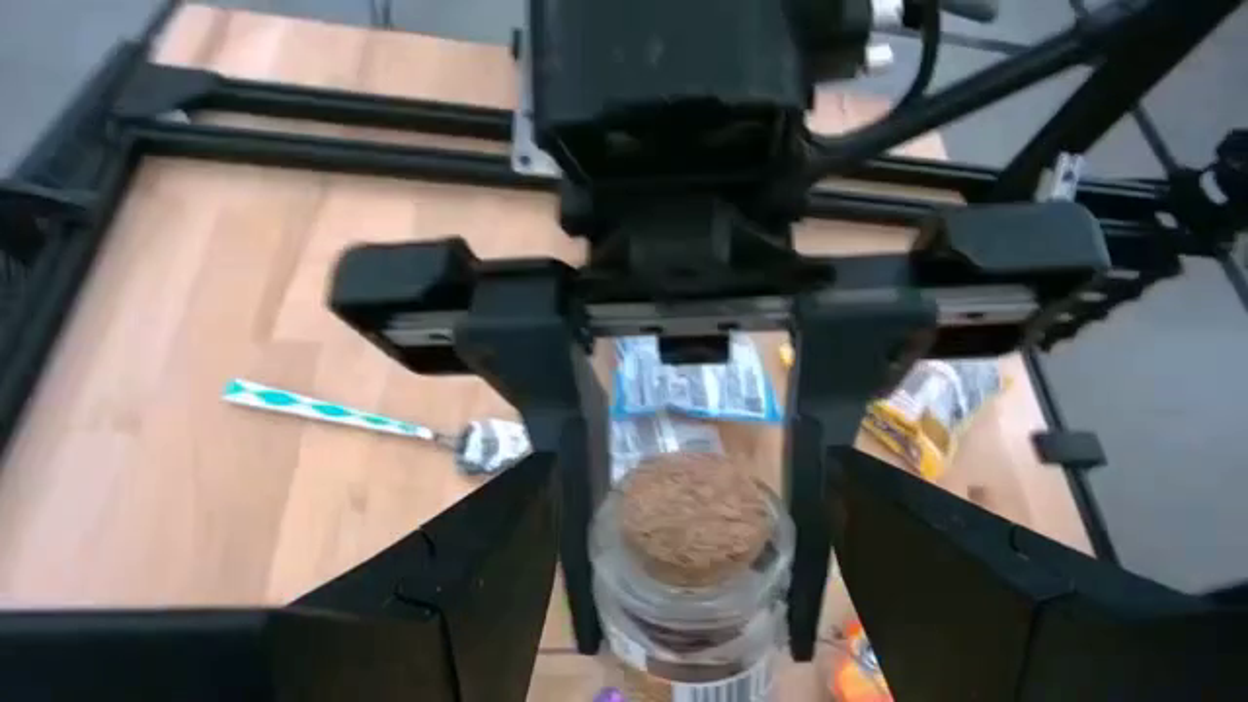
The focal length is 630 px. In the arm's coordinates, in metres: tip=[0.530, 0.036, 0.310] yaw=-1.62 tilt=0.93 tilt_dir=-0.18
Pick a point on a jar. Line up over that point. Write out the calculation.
Jar: pixel (687, 546)
Where the gripper would land: (676, 484)
Offset right in the image: about 0.001 m
Offset up in the image: about -0.012 m
Image right, in the arm's axes = (cos(yaw), sin(yaw)) = (cos(-1.62), sin(-1.62)) = (-0.049, -0.999)
Image up, in the arm's axes = (-sin(yaw), cos(yaw)) = (0.999, -0.049)
Move = offset right * image right + offset up * image up = 0.001 * (-0.049, -0.999) + (-0.012) * (0.999, -0.049) = (-0.012, 0.000) m
Target = tip + move = (0.530, 0.036) + (-0.012, 0.000) = (0.518, 0.036) m
Length of the move = sqrt((-0.012)^2 + 0.000^2) = 0.012 m
Lined up before the move (within 0.02 m)? 0.012 < 0.02, so yes
